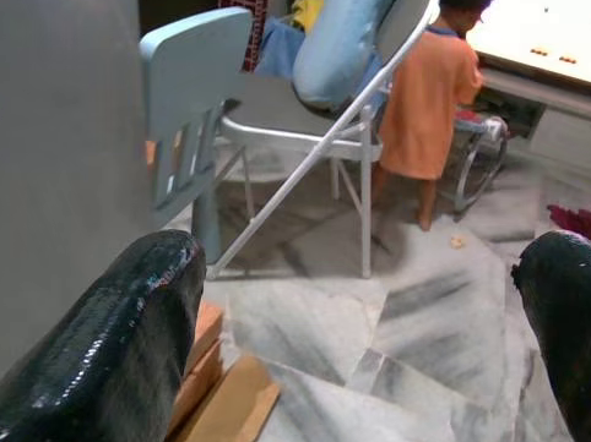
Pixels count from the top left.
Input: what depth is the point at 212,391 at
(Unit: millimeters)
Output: 896 millimeters
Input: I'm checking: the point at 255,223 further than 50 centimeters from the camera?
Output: Yes
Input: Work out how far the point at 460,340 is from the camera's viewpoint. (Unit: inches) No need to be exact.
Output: 45 inches
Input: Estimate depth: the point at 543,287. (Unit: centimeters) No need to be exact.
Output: 9 centimeters
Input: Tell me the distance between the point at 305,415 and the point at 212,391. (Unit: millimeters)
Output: 185 millimeters
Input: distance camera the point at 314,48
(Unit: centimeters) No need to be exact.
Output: 117 centimeters
